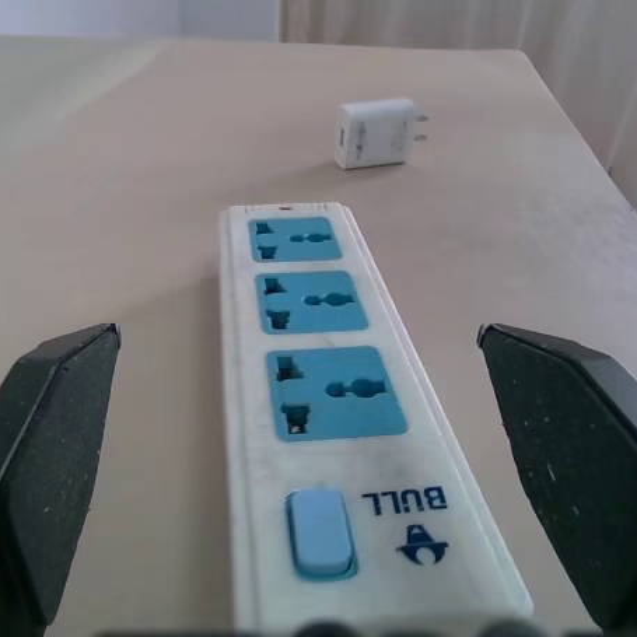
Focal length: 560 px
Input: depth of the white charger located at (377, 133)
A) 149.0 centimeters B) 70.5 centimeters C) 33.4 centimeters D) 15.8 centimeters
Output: C
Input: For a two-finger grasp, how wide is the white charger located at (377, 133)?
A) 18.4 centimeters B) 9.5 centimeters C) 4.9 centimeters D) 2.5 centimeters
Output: C
